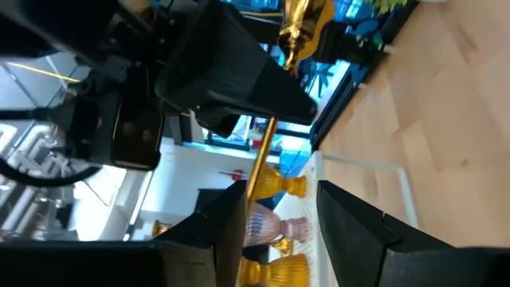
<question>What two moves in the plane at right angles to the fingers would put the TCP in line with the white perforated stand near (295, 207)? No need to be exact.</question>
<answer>6 centimeters right and 21 centimeters down should do it.</answer>
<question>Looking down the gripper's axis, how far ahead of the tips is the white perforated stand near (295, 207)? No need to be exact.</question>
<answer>31 centimeters more.</answer>
